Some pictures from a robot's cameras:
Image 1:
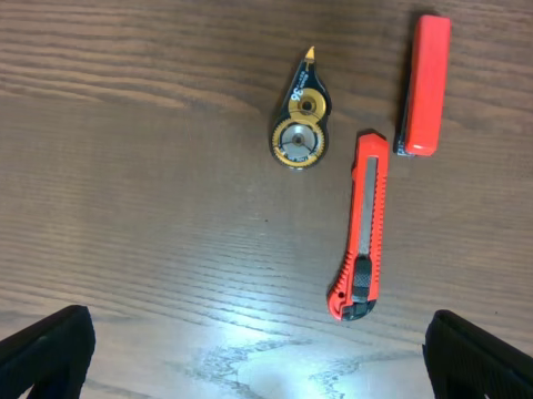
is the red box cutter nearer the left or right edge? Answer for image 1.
Right.
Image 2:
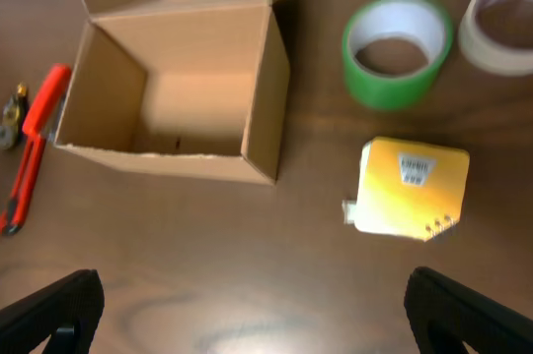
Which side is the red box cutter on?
Left.
